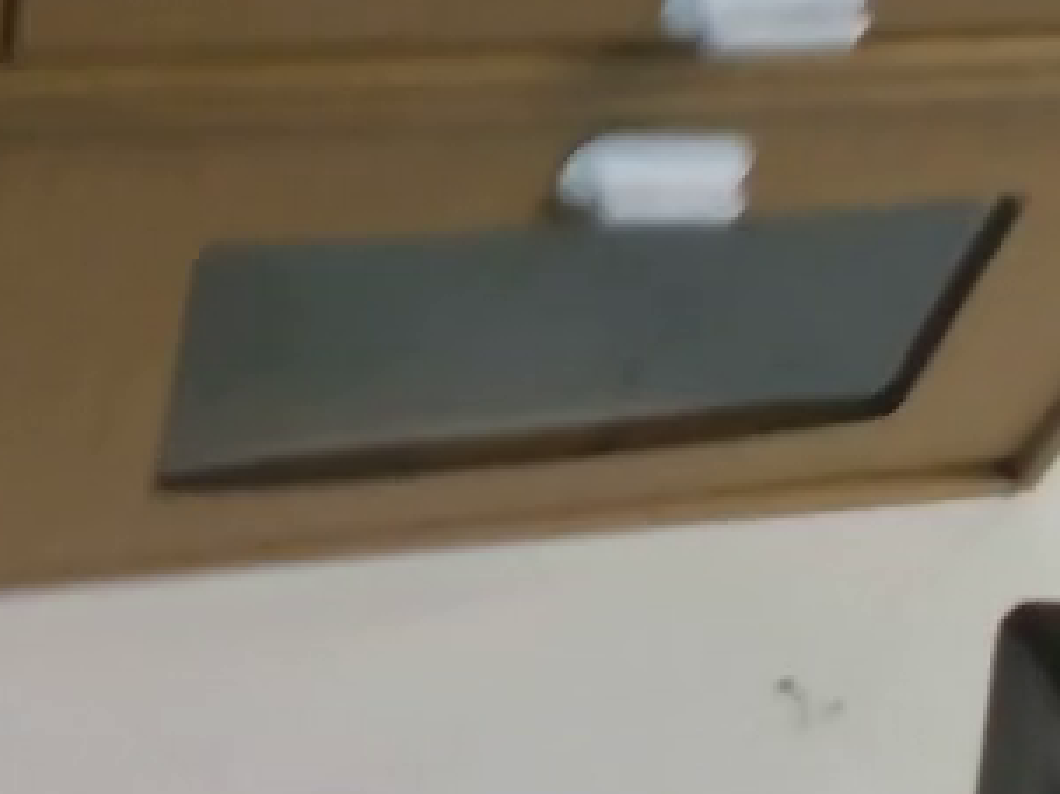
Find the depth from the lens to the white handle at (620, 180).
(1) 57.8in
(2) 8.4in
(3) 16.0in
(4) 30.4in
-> 3
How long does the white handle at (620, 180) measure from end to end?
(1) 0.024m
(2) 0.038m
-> 2
